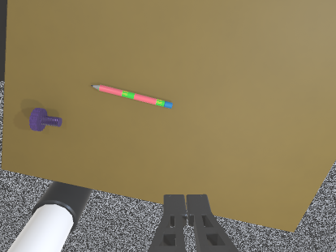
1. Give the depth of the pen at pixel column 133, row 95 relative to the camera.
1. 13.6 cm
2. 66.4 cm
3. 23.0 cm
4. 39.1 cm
4.
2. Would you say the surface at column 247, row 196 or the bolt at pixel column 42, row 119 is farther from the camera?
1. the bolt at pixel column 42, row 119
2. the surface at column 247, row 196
2.
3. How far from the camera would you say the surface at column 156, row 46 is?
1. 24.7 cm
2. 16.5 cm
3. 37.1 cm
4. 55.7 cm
3.
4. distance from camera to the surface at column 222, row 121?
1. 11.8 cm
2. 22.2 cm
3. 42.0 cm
3.
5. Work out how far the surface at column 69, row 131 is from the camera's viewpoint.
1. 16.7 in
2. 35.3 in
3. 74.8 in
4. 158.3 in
1.
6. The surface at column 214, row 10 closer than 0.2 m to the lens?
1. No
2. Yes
1.
